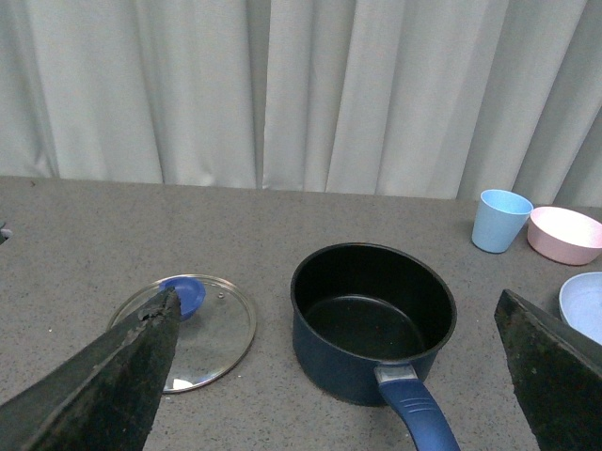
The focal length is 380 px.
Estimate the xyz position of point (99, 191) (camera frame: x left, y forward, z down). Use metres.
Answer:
(0.375, 0.696, -0.075)

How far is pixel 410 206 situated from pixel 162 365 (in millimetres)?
678

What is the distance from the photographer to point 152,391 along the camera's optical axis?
0.277 ft

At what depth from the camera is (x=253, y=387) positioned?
380 millimetres

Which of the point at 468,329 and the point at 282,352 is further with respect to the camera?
the point at 468,329

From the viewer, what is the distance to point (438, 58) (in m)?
0.60

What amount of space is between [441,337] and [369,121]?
1.328ft

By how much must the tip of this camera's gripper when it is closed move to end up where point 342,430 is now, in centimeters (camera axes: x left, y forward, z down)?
(-2.9, 24.6, 16.8)

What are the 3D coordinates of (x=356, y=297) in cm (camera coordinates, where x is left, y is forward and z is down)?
(-7.3, 48.4, 8.5)

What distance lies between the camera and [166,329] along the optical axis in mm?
89

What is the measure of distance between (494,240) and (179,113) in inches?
22.55

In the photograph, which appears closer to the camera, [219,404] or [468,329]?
[219,404]

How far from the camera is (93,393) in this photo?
0.210ft

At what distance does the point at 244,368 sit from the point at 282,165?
1.341 feet

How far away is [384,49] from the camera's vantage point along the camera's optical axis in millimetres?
582

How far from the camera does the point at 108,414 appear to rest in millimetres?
69

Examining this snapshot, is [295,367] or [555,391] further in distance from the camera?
[295,367]

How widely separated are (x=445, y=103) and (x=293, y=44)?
0.27 m

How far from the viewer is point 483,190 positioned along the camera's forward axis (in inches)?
29.69

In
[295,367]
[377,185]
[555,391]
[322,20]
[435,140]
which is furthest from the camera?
[377,185]

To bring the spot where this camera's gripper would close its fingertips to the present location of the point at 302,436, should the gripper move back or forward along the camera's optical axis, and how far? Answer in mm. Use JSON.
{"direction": "forward", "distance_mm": 239}

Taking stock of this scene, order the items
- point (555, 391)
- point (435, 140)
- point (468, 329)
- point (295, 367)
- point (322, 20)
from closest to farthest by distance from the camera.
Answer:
point (555, 391) < point (295, 367) < point (468, 329) < point (322, 20) < point (435, 140)

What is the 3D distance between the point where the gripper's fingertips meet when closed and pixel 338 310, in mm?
378

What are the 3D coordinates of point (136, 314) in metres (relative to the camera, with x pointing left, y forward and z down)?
(0.037, 0.084, 0.019)

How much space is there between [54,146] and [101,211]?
0.19 metres

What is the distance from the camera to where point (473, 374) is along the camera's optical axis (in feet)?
1.34

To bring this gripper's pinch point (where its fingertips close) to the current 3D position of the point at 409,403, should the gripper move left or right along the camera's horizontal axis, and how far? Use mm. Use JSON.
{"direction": "right", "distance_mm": 73}
